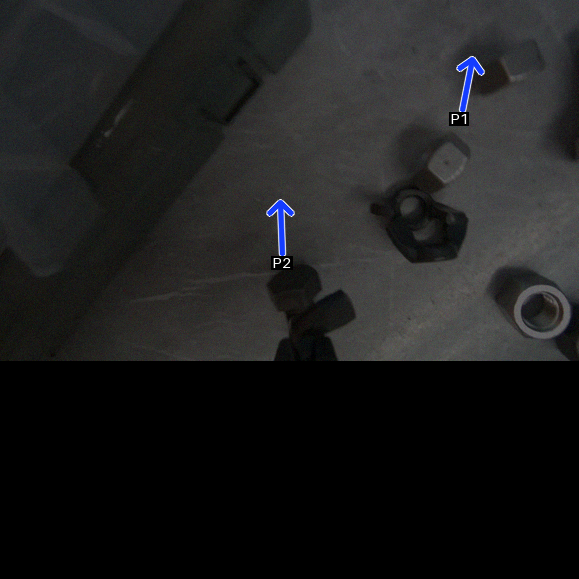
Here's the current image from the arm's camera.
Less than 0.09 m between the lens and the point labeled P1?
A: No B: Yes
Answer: A
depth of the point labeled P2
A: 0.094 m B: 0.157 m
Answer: B
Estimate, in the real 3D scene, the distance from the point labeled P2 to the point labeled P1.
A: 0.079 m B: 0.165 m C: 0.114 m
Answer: C
